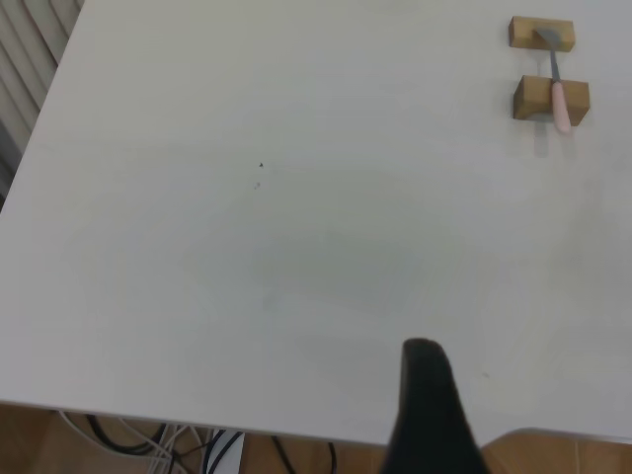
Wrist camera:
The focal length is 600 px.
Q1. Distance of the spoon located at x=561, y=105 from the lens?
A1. around 54.4 centimeters

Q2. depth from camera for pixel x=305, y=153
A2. around 55.8 centimeters

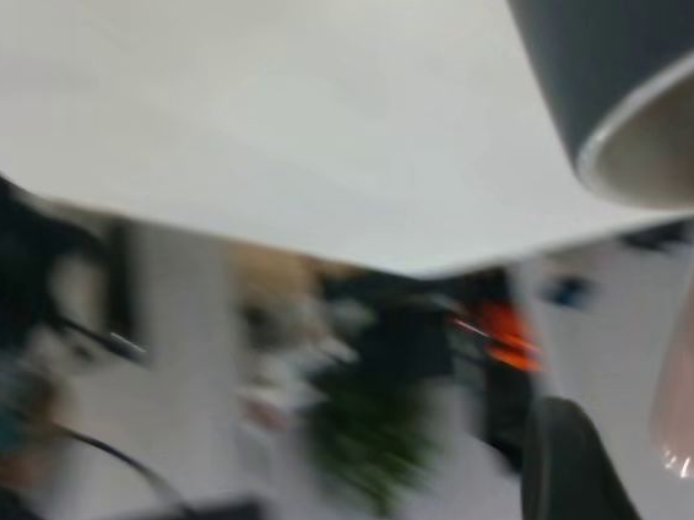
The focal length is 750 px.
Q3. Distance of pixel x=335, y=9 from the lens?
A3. around 23.3 centimeters

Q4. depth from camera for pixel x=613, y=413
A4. around 137.8 centimeters

